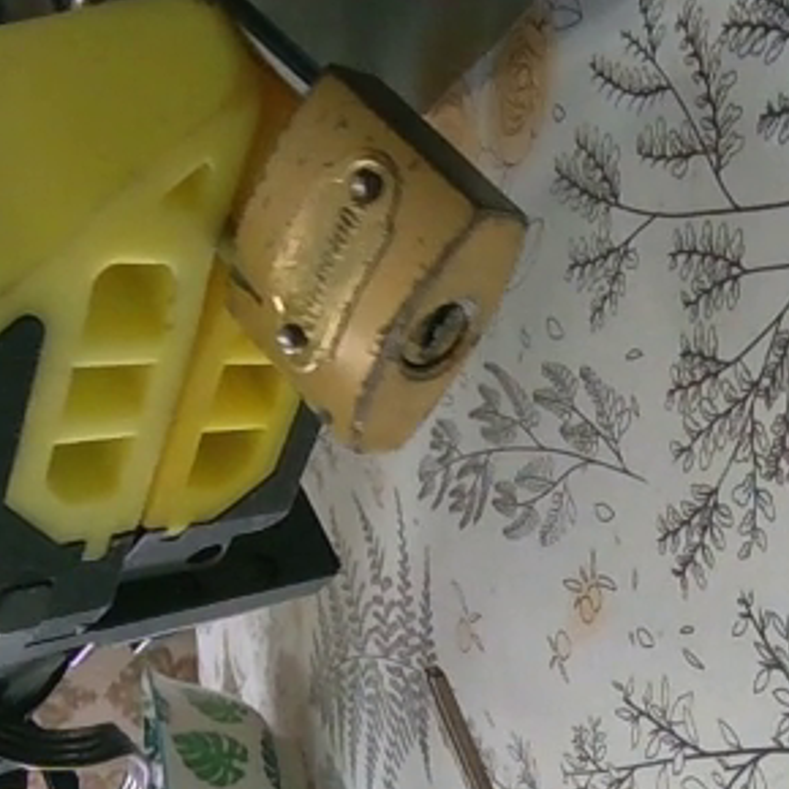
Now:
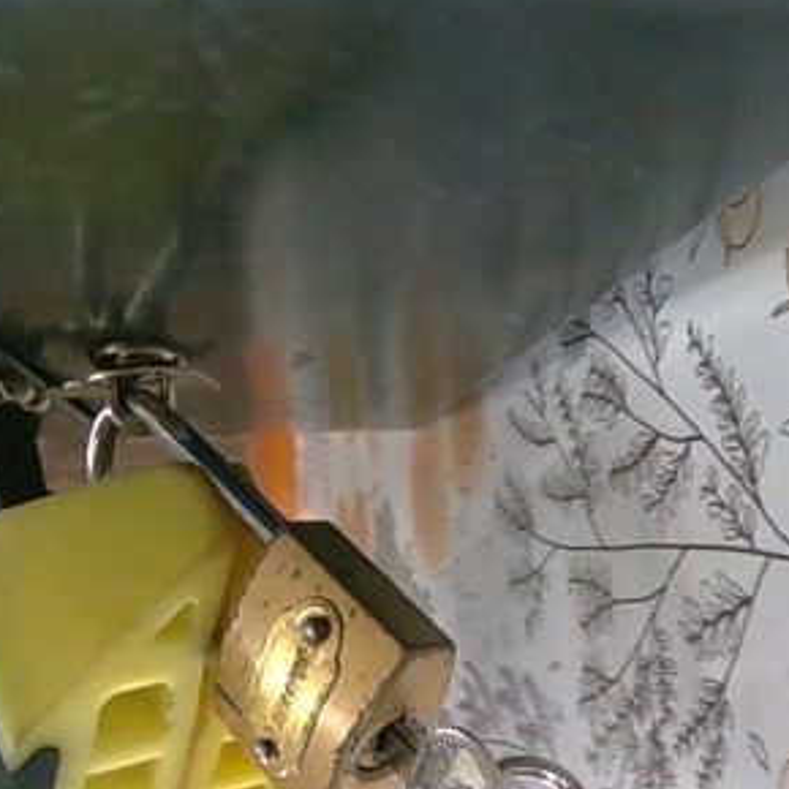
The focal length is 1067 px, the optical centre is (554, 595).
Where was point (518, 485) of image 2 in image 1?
[598, 149]
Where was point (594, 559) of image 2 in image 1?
[718, 224]
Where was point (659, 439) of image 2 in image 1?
out of view
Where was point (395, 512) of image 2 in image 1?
hidden
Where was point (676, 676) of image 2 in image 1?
out of view
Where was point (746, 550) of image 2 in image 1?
out of view
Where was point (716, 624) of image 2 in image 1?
out of view
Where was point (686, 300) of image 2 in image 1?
out of view
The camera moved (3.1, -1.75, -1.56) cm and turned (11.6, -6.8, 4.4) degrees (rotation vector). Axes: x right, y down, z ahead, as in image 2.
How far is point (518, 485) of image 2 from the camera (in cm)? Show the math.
Match in image 1: (598, 149)
Lens distortion: small
Without the rotation = (598, 149) rotated by (-11.6, 6.8, -4.4) degrees = (695, 376)
Parallax in x = 695 - 518 = 177 px
Pixels from centre = 695 - 554 = 141 px
Depth = (focal length * move right - pixels from centre * move ahead) / parallax = (1067 * 3.1 - 141 * (-1.56)) / 177 = (3307.7 - (-219.96)) / 177 = 3527.66 / 177 = 19.9 cm
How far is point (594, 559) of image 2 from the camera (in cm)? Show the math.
Match in image 1: (718, 224)
Lens distortion: small
Without the rotation = (718, 224) rotated by (-11.6, 6.8, -4.4) degrees = (819, 432)
Parallax in x = 819 - 594 = 225 px
Pixels from centre = 819 - 554 = 265 px
Depth = (focal length * move right - pixels from centre * move ahead) / parallax = (1067 * 3.1 - 265 * (-1.56)) / 225 = (3307.7 - (-413.4)) / 225 = 3721.1 / 225 = 16.5 cm
